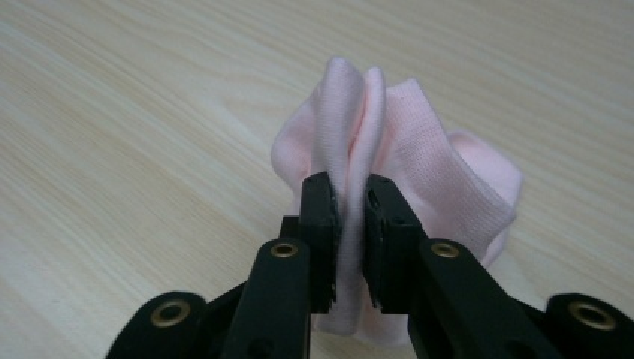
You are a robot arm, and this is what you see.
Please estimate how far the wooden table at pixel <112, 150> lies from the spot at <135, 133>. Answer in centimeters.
1.5
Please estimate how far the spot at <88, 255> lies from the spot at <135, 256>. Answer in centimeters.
2.2
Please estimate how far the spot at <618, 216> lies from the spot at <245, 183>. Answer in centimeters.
19.4
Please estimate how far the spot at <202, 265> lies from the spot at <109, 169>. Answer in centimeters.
7.6
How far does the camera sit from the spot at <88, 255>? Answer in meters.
0.153
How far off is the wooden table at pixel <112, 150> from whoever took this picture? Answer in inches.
7.0
